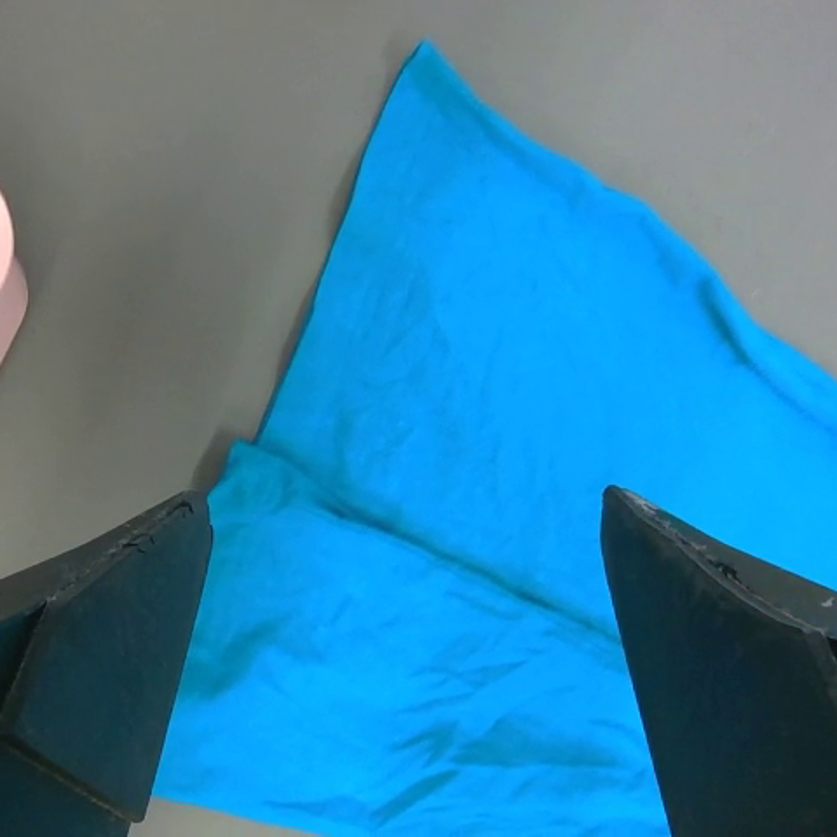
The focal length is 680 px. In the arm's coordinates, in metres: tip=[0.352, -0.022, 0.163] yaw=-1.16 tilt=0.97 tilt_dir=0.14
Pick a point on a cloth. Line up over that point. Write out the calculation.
Cloth: pixel (407, 670)
Going straight down, the gripper lands at: (286, 481)
Error right in the picture: about 0.052 m
Error up in the picture: about -0.083 m
Picture right, in the arm's axes = (cos(yaw), sin(yaw)) = (cos(-1.16), sin(-1.16)) = (0.399, -0.917)
Picture up, in the arm's axes = (-sin(yaw), cos(yaw)) = (0.917, 0.399)
Move = error right * picture right + error up * picture up = 0.052 * (0.399, -0.917) + (-0.083) * (0.917, 0.399) = (-0.055, -0.081) m
Target = tip + move = (0.352, -0.022) + (-0.055, -0.081) = (0.297, -0.103) m
Length of the move = sqrt((-0.055)^2 + (-0.081)^2) = 0.098 m
Lined up to begin with (within 0.02 m)? 0.098 >= 0.02, so no
